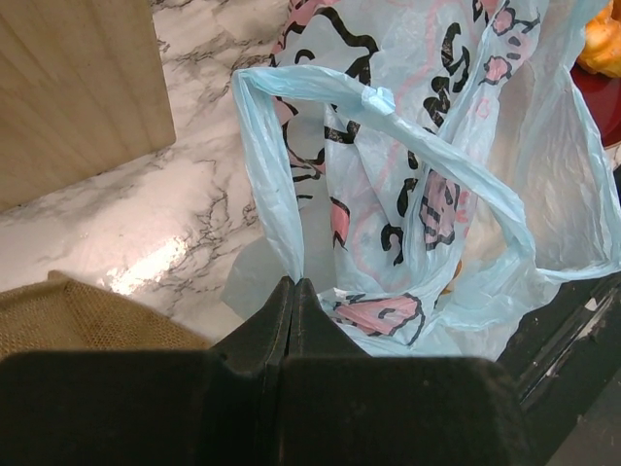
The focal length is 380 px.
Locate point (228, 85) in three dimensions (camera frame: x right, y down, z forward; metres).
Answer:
(-0.069, -0.125, 0.324)

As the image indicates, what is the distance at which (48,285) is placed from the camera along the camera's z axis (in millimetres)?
227

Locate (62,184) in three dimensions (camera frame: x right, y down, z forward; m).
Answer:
(-0.180, -0.035, 0.274)

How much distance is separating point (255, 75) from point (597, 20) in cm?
45.8

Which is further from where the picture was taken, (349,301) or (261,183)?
(349,301)

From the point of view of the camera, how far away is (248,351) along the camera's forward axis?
7.8cm

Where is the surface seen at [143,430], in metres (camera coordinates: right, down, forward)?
(-0.013, 0.016, 0.030)

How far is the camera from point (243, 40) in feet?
1.089

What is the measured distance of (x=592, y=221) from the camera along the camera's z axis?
0.235 metres

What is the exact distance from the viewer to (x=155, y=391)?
0.032 m

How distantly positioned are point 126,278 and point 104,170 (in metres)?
0.084

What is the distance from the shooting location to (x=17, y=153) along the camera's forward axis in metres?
0.208

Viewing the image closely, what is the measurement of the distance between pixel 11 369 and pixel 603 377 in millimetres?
509

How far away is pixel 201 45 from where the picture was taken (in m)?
0.322

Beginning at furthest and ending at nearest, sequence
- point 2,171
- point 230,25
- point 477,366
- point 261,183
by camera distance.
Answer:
point 230,25 → point 2,171 → point 261,183 → point 477,366

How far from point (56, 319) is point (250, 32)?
0.271m

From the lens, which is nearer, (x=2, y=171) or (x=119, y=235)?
(x=2, y=171)

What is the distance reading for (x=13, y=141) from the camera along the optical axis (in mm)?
195

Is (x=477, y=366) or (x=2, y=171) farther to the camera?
(x=2, y=171)

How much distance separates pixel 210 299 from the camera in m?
0.299

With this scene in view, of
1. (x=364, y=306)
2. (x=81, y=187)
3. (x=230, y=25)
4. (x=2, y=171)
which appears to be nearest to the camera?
(x=364, y=306)

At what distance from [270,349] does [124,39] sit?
15.7 centimetres

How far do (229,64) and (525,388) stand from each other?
0.410m
